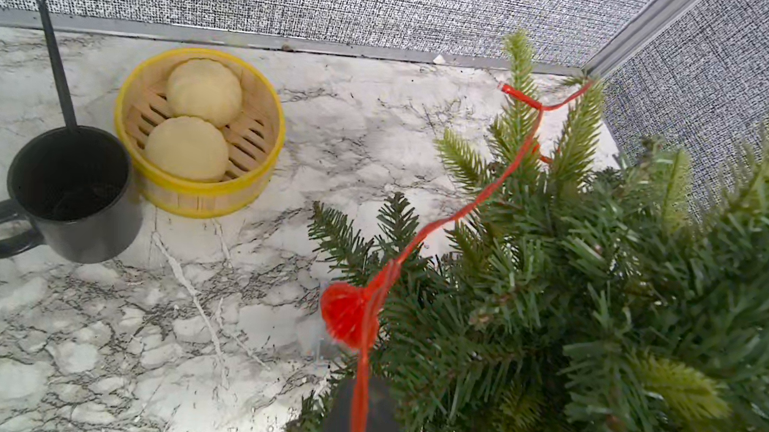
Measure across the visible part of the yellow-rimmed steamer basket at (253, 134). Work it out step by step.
Actual size ≈ 17.1 cm
Edge pixels: (169, 51), (238, 209)
Size in the image = √((238 - 169)² + (209 - 51)²) = 172 px
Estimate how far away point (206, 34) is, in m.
0.527
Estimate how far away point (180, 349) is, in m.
0.369
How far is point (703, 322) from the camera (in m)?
0.155
